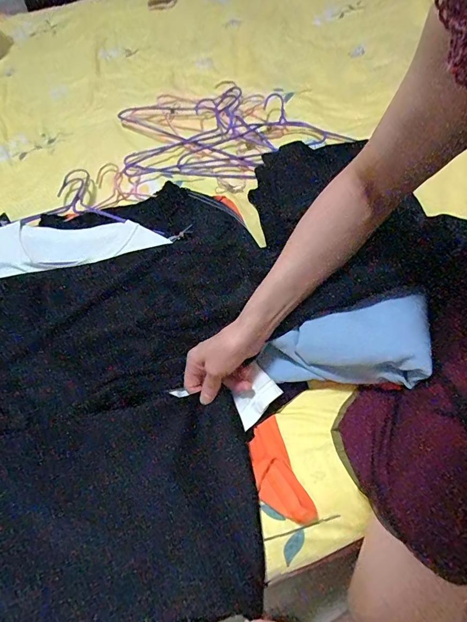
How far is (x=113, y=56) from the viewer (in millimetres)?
1053

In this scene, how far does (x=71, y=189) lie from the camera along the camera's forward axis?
0.73m

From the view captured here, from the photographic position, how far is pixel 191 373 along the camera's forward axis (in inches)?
18.04

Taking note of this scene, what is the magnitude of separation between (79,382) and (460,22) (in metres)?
0.55

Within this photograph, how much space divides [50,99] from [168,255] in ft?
2.34

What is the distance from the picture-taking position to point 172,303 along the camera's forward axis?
585 mm

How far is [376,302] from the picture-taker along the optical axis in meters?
0.45

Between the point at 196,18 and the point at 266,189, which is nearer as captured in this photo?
the point at 266,189

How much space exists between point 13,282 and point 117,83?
0.70 m

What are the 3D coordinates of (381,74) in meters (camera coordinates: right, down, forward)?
(0.350, -0.562, 0.890)

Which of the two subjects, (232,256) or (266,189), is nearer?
(232,256)

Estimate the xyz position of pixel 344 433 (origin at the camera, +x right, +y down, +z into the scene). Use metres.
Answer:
(0.134, 0.147, 0.453)

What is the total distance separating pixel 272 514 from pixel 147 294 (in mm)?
348

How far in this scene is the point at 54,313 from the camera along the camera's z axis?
557 millimetres

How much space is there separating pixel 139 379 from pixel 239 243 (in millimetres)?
268

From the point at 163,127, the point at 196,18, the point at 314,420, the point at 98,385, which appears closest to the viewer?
the point at 314,420

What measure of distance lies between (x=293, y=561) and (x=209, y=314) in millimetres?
338

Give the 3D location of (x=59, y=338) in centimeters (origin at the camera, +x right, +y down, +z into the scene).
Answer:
(-25.6, 4.0, 55.1)

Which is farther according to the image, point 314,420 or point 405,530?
point 314,420

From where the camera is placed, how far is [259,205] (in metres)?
0.70

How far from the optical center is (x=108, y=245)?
1.997 feet

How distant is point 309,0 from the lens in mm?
1121

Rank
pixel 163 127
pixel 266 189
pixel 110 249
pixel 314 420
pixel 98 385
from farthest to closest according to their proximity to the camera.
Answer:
pixel 163 127 > pixel 266 189 > pixel 110 249 > pixel 98 385 > pixel 314 420
